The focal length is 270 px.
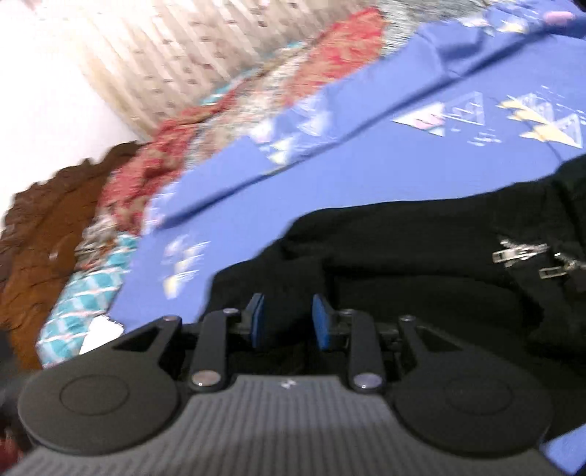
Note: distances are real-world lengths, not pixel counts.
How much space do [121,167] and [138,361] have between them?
141.8 cm

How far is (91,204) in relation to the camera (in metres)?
1.067

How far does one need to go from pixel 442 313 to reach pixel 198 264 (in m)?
0.394

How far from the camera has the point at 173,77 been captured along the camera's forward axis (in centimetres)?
120.7

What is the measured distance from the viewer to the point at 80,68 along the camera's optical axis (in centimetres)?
107.5

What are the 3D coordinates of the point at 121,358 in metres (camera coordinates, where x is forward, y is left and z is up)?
(0.057, 0.044, -0.033)

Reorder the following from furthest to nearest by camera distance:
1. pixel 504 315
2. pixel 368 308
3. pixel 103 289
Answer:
1. pixel 103 289
2. pixel 368 308
3. pixel 504 315

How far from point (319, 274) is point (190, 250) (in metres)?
0.394

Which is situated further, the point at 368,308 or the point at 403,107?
the point at 403,107

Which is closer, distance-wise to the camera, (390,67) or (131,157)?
(390,67)

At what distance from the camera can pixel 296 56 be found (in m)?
0.718

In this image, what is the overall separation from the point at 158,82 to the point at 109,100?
38.5cm

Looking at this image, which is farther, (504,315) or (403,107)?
(403,107)

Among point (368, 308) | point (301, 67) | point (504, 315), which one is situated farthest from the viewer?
point (301, 67)

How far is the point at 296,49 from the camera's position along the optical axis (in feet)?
2.616

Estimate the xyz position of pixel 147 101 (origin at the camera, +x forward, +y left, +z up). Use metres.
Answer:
(1.316, 0.818, 0.775)

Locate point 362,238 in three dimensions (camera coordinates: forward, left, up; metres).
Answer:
(0.216, -0.061, -0.003)

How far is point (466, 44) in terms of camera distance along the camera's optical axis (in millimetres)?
304

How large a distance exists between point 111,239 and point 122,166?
53.0 centimetres

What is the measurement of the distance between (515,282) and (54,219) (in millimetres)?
1409

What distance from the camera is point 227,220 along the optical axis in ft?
1.679

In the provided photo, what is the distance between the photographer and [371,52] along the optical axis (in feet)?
1.468

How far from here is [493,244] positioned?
139 millimetres
